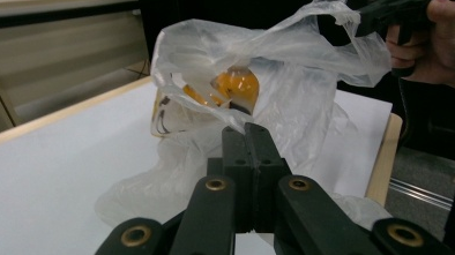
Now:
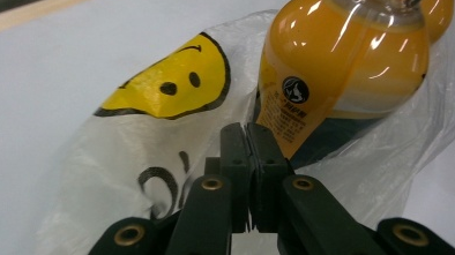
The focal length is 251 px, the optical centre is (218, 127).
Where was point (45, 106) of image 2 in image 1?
[94, 144]
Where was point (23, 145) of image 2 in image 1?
[83, 161]
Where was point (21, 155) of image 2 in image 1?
[82, 164]
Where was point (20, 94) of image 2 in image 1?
[82, 139]
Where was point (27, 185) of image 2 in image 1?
[84, 176]
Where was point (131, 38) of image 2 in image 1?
[143, 111]
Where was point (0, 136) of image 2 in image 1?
[73, 157]
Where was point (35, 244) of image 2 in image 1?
[86, 197]
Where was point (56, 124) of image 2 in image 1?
[99, 151]
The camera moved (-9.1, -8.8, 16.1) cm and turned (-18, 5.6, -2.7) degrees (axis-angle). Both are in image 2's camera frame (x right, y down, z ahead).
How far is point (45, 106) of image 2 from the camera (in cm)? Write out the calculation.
In image 1: (94, 144)
Lens distortion: small
Corrected for the turn = (94, 144) rotated by (18, -5.6, 2.7) degrees = (58, 55)
Shift in y = 55 - 106 = -51 px
Pixels from centre = 55 - 127 = -72 px
Depth = (focal length * move down - pixels from centre * move ahead) / shift = (251 * (-8.8) - (-72) * 16.1) / (-51) = (-2208.8 - (-1159.2)) / (-51) = -1049.6 / (-51) = 20.6 cm
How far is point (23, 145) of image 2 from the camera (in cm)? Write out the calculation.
In image 1: (83, 161)
Lens distortion: small
Corrected for the turn = (83, 161) rotated by (18, -5.6, 2.7) degrees = (48, 74)
Shift in y = 74 - 145 = -71 px
Pixels from centre = 74 - 127 = -53 px
Depth = (focal length * move down - pixels from centre * move ahead) / shift = (251 * (-8.8) - (-53) * 16.1) / (-71) = (-2208.8 - (-853.3)) / (-71) = -1355.5 / (-71) = 19.1 cm
